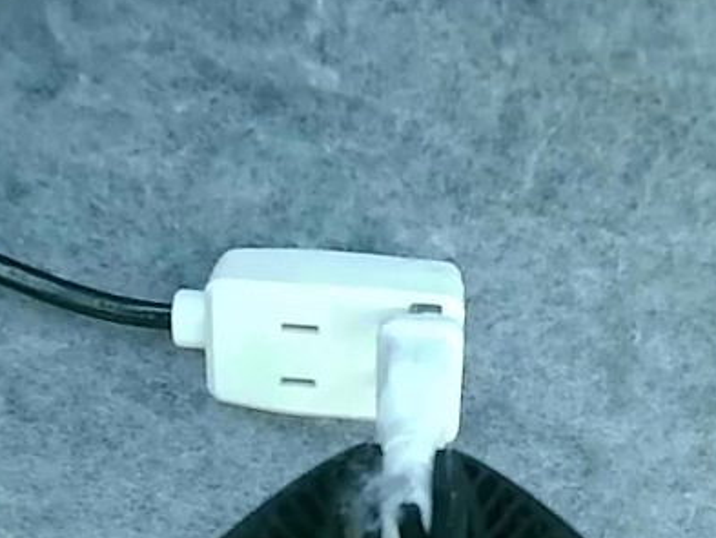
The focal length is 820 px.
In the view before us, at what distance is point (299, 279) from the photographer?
0.158 metres

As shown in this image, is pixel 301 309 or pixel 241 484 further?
pixel 241 484

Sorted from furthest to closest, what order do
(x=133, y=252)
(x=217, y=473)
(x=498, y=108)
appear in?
(x=217, y=473) > (x=133, y=252) > (x=498, y=108)

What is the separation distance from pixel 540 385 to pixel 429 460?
53 mm

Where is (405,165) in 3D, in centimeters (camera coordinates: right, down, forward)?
(0.9, -2.0, 15.9)

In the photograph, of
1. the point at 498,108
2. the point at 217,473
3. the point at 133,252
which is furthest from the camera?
the point at 217,473

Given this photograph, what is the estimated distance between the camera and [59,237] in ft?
0.578

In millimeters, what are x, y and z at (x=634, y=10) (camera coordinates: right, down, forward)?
(48, -45, 142)

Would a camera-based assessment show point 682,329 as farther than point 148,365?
No

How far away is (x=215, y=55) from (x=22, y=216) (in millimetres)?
53

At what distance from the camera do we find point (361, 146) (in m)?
0.159

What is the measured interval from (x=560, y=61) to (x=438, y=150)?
0.091ft

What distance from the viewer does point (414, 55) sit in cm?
15.1

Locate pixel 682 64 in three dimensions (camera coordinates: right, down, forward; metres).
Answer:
(0.058, -0.037, 0.145)

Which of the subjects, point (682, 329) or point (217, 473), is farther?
point (217, 473)

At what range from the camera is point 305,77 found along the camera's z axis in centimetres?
15.6

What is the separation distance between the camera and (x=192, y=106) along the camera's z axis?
0.161 meters

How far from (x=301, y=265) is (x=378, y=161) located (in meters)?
0.025

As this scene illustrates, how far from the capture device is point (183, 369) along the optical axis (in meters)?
0.186

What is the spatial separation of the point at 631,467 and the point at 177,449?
105 millimetres

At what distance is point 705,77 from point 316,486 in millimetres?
99

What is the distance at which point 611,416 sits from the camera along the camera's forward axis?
176 millimetres

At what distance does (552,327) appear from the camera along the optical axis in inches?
6.65
